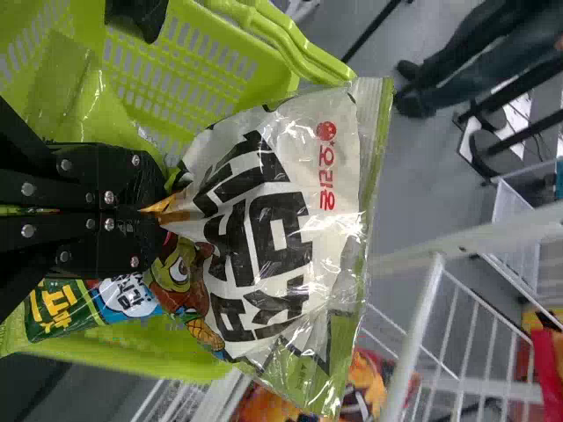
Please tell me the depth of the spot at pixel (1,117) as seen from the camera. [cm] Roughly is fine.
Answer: 9 cm.
